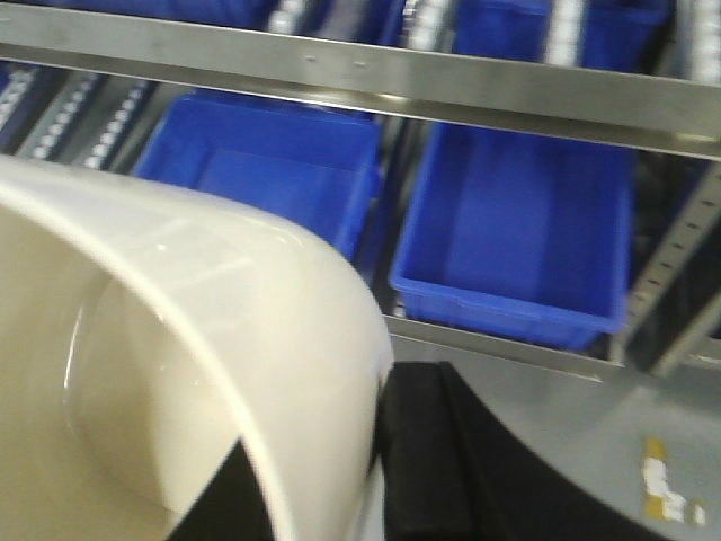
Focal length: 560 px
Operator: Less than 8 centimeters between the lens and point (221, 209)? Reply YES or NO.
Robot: NO
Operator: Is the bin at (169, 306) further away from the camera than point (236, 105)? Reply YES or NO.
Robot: NO
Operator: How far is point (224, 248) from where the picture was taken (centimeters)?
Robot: Roughly 10.0 centimeters
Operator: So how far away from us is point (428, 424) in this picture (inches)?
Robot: Roughly 3.7 inches
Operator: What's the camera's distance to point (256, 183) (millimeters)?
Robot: Roughly 1269 millimeters
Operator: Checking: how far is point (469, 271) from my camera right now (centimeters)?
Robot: Roughly 104.1 centimeters
